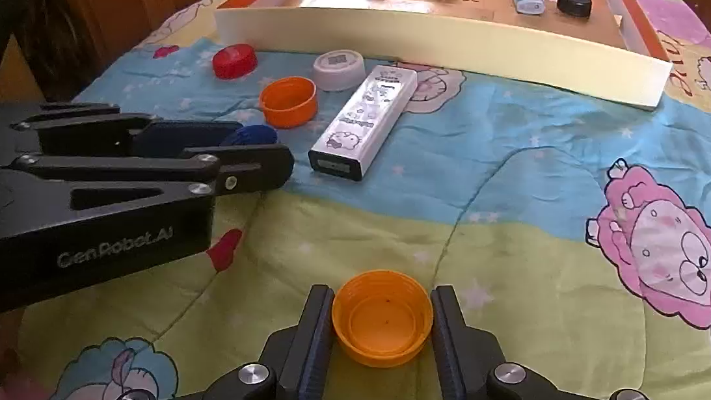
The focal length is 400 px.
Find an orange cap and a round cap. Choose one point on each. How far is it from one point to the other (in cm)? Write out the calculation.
Orange cap: at (380, 312), depth: about 11.7 cm
Round cap: at (340, 69), depth: about 21.3 cm
Offset across the image: about 10.6 cm
Depth offset = 21.3 - 11.7 = 9.6 cm
Straight-line distance = sqrt(offset across the image^2 + depth offset^2) = sqrt(10.6^2 + 9.6^2) = 14.3 cm
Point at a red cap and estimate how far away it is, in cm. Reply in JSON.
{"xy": [235, 60], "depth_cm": 23.5}
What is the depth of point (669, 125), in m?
0.188
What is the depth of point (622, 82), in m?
0.193
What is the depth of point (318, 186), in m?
0.169
